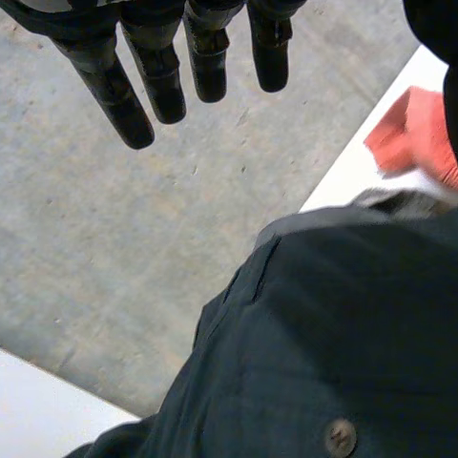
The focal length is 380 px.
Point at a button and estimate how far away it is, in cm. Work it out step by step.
Pixel: (339, 436)
Edges: (323, 437), (356, 437)
Apparent size = 356 - 323 = 33 px
Physical size ≈ 1.5 cm
Distance from the camera = focal length * physical size / apparent size = 380 * 1.5 / 33 = 17.3 cm
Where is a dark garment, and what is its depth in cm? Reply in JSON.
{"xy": [377, 334], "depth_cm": 18.0}
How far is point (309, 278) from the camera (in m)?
0.222
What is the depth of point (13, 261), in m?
0.455
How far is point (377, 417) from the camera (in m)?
0.159
